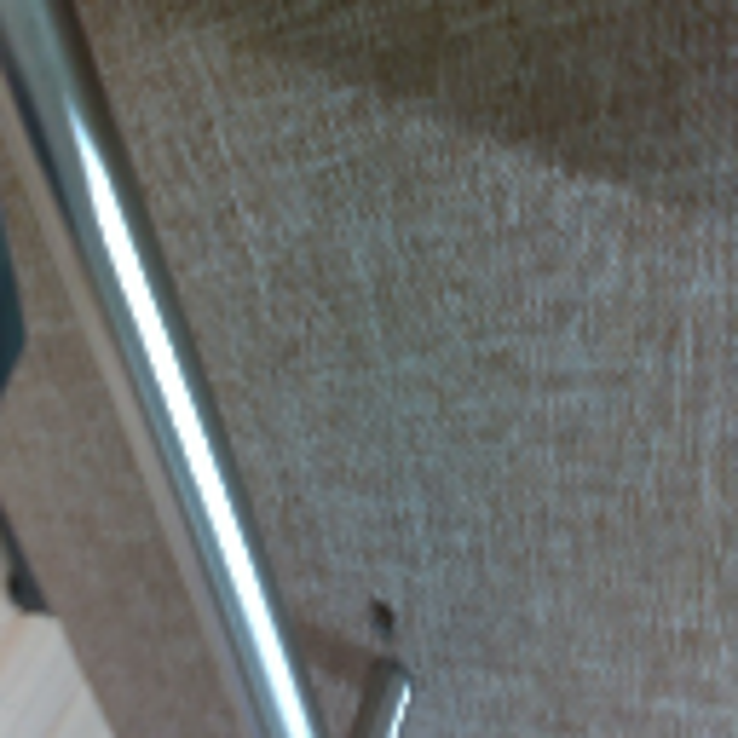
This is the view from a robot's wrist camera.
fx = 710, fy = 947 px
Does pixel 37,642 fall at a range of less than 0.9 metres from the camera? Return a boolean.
true
